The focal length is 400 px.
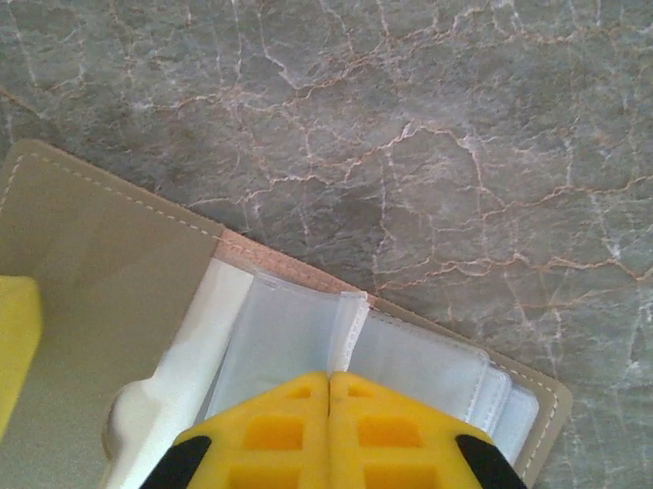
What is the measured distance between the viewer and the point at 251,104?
104 mm

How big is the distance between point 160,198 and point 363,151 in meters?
0.06

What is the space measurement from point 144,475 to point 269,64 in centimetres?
11.0

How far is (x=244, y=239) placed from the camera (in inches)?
4.11

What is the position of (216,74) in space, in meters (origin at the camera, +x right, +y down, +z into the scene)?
(-0.030, -0.043, 0.104)

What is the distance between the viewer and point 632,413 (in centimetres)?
10.7

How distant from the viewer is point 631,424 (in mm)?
107

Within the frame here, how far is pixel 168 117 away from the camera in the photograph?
10.4 centimetres

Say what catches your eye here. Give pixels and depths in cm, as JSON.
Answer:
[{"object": "open card holder", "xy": [93, 234], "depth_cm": 10.3}]

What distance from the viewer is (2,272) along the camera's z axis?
104 millimetres

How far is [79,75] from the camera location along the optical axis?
10.4 centimetres

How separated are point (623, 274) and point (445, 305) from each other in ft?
0.16

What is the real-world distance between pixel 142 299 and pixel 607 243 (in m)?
0.12

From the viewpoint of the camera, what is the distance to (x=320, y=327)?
0.331 feet

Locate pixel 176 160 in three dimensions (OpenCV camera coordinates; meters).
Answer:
(-0.041, -0.021, 0.105)
